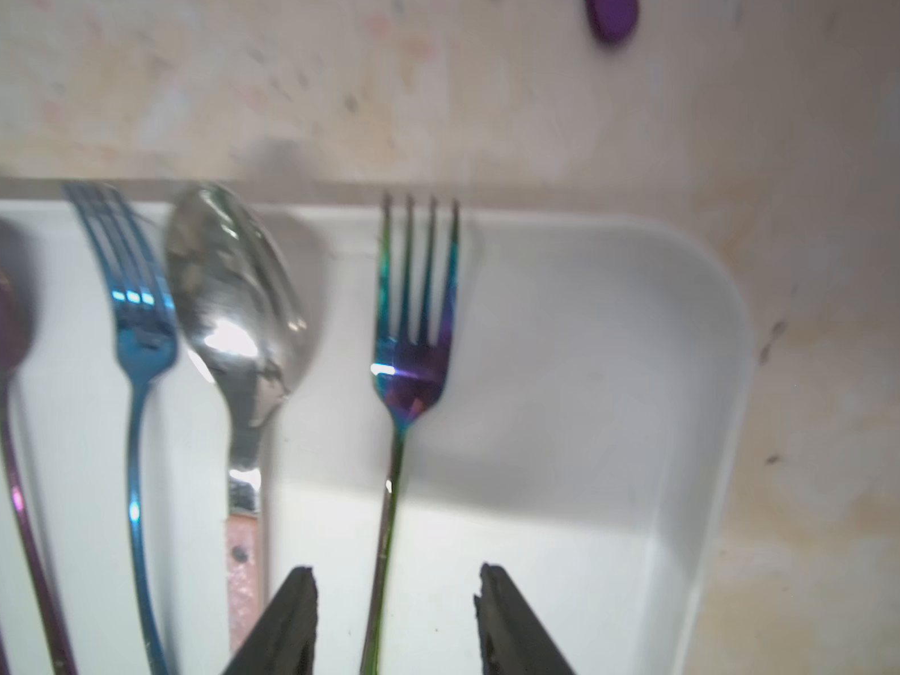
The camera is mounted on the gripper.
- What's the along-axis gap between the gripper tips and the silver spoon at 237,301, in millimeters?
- 35 mm
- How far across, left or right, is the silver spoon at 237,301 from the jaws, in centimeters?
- 4.6 cm left
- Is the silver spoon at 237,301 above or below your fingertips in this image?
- Above
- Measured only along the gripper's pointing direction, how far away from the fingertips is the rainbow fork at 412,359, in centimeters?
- 3.3 cm
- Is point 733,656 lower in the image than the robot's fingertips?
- Yep
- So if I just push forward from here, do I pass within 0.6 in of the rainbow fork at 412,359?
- Nope
